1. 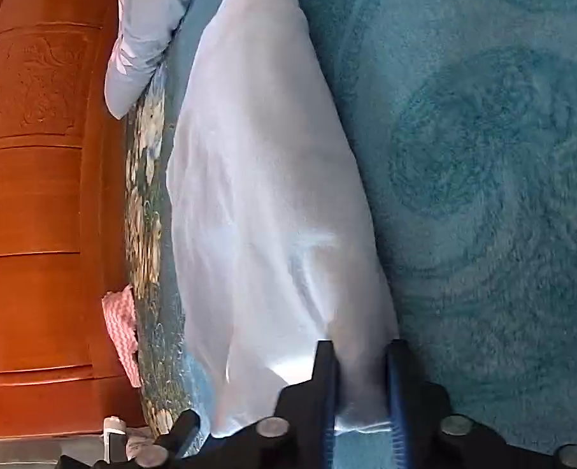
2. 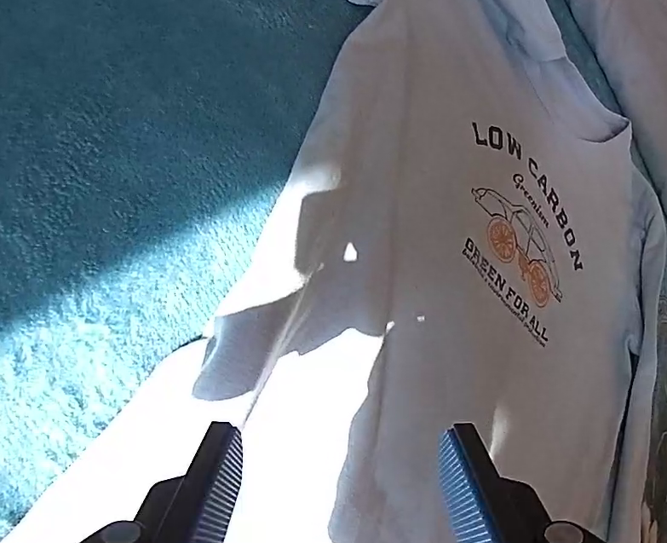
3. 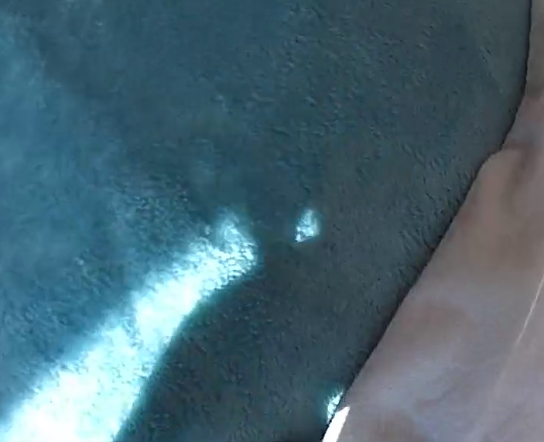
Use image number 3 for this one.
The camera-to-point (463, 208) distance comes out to 15.3 cm.
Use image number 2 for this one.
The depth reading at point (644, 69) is 43.5 cm.
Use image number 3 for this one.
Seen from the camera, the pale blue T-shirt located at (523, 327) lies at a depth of 14.6 cm.
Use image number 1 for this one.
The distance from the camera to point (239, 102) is 16.5 cm.
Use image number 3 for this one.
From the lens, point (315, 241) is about 12.8 cm away.
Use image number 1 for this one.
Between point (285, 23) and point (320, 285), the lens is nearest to point (320, 285).
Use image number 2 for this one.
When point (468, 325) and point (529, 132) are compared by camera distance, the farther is point (529, 132).
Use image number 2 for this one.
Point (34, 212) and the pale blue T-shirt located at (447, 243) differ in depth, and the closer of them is point (34, 212).
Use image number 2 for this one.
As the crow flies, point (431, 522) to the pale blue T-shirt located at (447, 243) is 13.4 cm.
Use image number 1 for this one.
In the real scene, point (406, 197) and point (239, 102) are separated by 8.8 cm, point to point.
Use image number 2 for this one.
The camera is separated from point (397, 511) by 20.8 cm.
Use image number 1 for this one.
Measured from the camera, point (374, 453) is 13.7 cm away.
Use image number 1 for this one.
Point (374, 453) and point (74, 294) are 87.7 cm apart.
